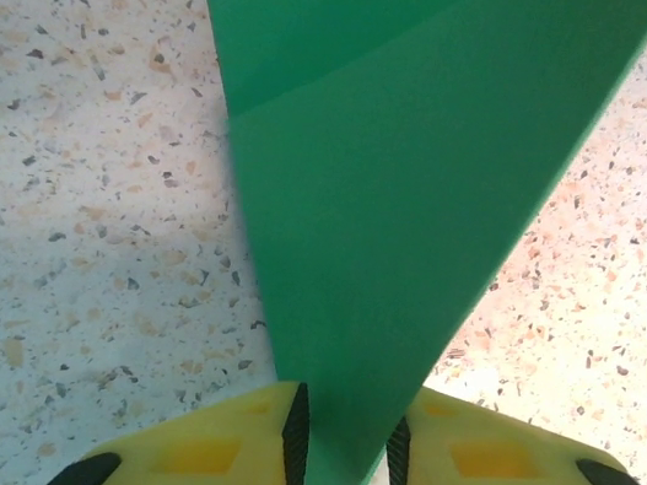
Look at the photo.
Say the depth of pixel column 284, row 96. (in inches) Round it. -> It's 4 in away.
How far away from the viewer does pixel column 4, row 181 sit? (in inches) Round it. -> I'd estimate 4 in.
Let me know the depth of pixel column 565, row 317. (in inches) Round it. -> Approximately 5 in.
What depth would a depth sensor at the camera report for pixel column 454, row 92? (in inches) Round it. -> It's roughly 3 in from the lens.
Along the viewing direction, how far away is pixel column 168, row 190? (in inches) Round it. -> That's 4 in.
i need the depth for pixel column 114, row 165
(in inches) Round it. -> Estimated at 4 in.
How far is pixel column 4, row 181 to pixel column 454, row 92? (in inches) Round it. -> Close to 3 in.
What's the distance from my viewpoint to pixel column 599, row 14? (in inches) Round it. -> 2 in.
